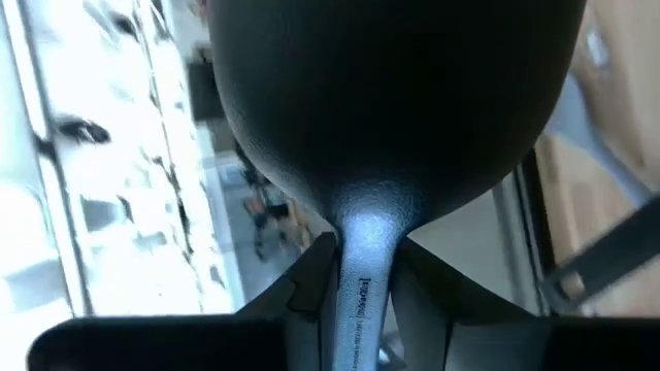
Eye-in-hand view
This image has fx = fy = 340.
For alignment with the black ladle at [388, 94], how should the TCP move across and up or down in its own frame?
A. 0.1 centimeters to the right / 5.0 centimeters up
B. 0.1 centimeters to the right / 5.0 centimeters down
=> A
